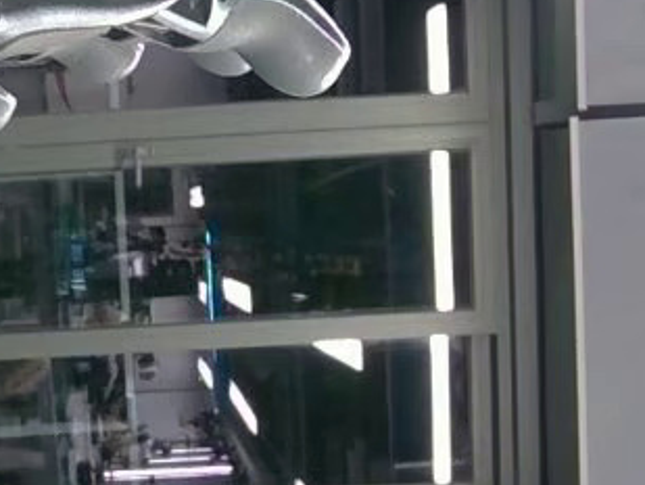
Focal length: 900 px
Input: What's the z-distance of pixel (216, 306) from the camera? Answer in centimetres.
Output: 267.5 cm
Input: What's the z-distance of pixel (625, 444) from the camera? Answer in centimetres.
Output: 257.6 cm
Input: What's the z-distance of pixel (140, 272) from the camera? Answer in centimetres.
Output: 263.0 cm
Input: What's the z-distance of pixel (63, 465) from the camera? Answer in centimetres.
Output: 260.0 cm
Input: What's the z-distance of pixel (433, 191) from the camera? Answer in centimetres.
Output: 277.8 cm
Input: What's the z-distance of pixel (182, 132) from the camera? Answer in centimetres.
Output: 258.8 cm
